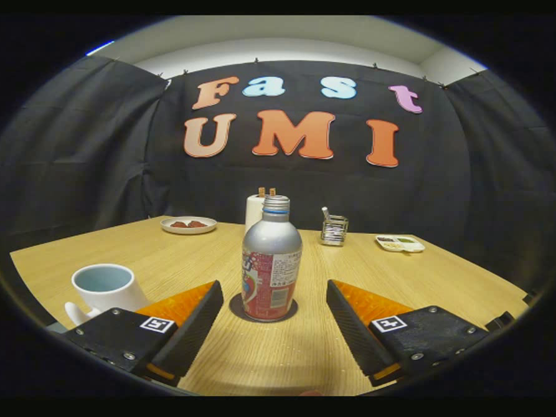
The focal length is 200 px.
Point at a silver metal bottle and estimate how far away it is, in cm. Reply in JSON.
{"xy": [271, 262], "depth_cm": 21.9}
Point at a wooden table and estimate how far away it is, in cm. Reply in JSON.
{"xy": [252, 355], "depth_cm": 15.9}
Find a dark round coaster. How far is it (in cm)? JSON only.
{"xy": [237, 308], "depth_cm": 26.1}
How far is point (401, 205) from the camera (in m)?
0.772
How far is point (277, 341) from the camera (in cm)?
19.0
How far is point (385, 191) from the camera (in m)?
0.783
